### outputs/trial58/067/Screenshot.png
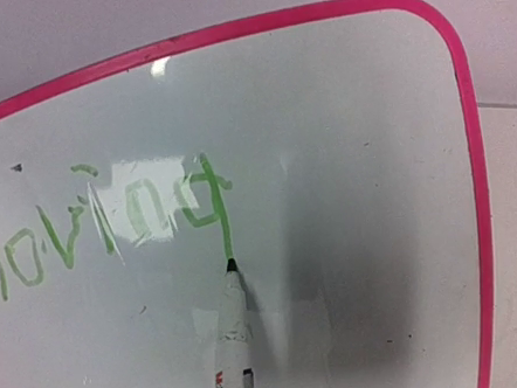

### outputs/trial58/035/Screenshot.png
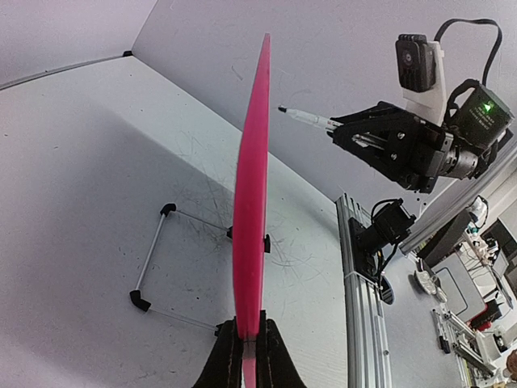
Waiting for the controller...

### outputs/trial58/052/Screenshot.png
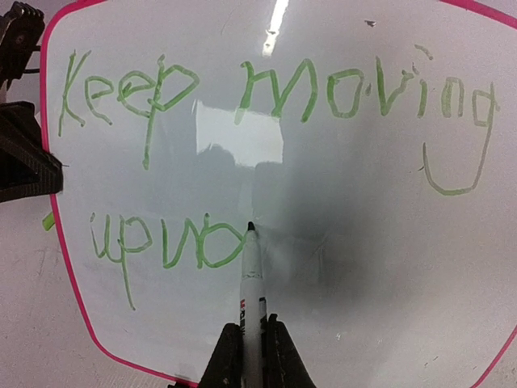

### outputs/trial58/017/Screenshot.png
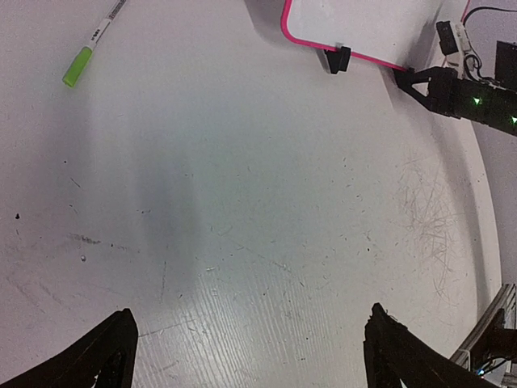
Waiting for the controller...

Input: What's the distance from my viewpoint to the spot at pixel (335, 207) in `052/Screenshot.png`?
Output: 4.9 inches or so.
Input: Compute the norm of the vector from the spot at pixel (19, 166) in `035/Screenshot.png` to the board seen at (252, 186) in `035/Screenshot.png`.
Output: 13.5 inches
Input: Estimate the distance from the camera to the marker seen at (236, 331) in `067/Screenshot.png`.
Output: It's 4.3 inches away.
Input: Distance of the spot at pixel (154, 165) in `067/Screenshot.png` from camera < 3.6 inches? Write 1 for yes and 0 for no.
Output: 0
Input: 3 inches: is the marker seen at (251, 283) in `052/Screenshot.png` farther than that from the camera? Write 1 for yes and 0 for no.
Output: 1
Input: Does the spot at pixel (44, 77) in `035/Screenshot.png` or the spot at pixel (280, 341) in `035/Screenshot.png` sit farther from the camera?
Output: It's the spot at pixel (44, 77) in `035/Screenshot.png`.
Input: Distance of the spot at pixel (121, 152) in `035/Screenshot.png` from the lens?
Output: It's 15.1 inches away.
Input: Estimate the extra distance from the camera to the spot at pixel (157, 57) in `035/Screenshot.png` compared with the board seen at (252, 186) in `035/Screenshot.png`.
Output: About 24.4 inches.
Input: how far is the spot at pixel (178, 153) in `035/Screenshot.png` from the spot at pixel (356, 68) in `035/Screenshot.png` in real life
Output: Around 18.5 inches, point to point.
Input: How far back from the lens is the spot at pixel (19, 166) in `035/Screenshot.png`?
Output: The camera is 9.9 inches from the spot at pixel (19, 166) in `035/Screenshot.png`.
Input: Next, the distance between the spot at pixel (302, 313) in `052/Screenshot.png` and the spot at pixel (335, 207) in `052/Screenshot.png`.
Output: About 2.6 inches, straight-line.
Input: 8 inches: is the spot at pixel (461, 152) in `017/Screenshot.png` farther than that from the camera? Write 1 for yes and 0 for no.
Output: 1
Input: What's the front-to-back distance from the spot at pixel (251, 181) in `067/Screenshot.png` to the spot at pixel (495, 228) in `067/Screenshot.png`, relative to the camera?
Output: The spot at pixel (495, 228) in `067/Screenshot.png` is farther by 8.4 inches.
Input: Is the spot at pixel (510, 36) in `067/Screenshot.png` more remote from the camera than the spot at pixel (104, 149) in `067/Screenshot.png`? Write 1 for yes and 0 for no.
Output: 1
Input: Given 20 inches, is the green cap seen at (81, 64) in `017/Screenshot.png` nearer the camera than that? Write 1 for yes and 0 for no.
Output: 1
